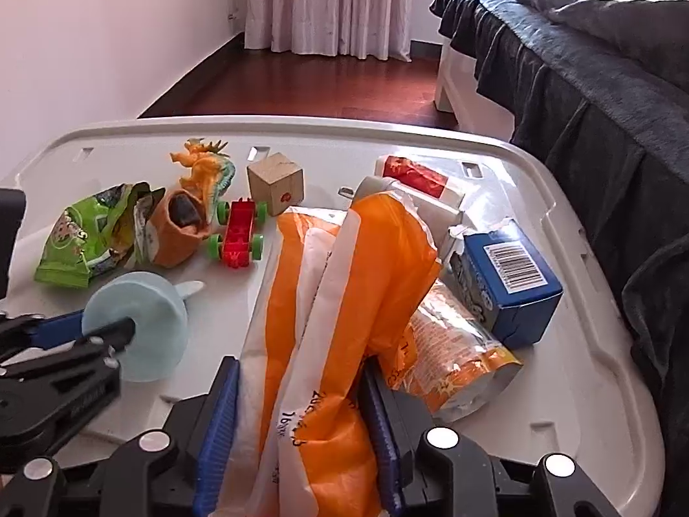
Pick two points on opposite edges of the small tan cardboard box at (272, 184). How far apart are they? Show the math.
True span ≈ 4.9 cm
Opposite edges: (251, 196), (302, 170)
Span in pixels = √((302 − 251)² + (196 − 170)²) = 57 px
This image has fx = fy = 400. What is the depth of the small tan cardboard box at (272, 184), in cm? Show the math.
Distance = focal length × true span ÷ span in pixels = 400 × 4.9 ÷ 57 = 34.4 cm
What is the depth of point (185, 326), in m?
0.22
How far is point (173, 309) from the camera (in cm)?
21.1
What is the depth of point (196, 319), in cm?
26.2
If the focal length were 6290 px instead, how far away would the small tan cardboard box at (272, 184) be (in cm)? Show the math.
Distance = focal length × true span ÷ span in pixels = 6290 × 4.9 ÷ 57 = 540.7 cm
